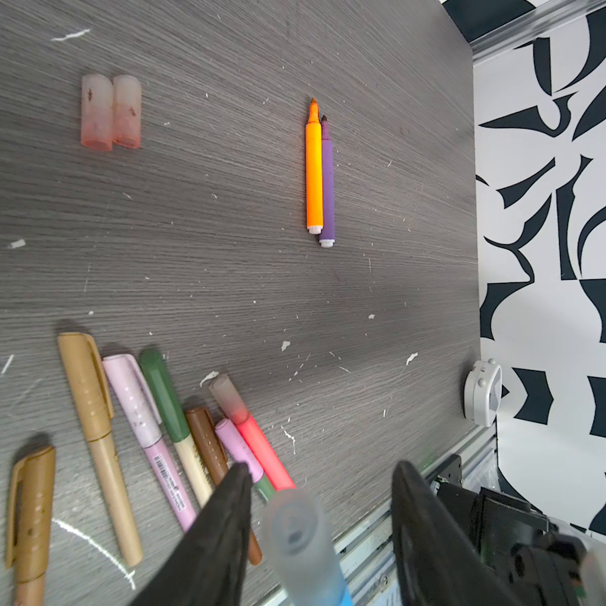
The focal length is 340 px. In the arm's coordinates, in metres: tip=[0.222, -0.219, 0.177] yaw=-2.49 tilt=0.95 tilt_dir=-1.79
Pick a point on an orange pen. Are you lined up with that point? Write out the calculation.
Orange pen: at (313, 168)
Spot straight below the gripper: (120, 400)
Offset right in the image ~ 0.156 m
Offset up in the image ~ 0.178 m
Image right, in the arm's axes = (cos(yaw), sin(yaw)) = (cos(-2.49), sin(-2.49)) = (-0.795, -0.606)
Image up, in the arm's axes = (-sin(yaw), cos(yaw)) = (0.606, -0.795)
Move = offset right * image right + offset up * image up = 0.156 * (-0.795, -0.606) + 0.178 * (0.606, -0.795) = (-0.016, -0.236) m
Target = tip + move = (0.222, -0.219) + (-0.016, -0.236) = (0.206, -0.455) m
Distance to move = sqrt((-0.016)**2 + (-0.236)**2) = 0.237 m
Lined up (within 0.02 m)? 0.237 >= 0.02, so no
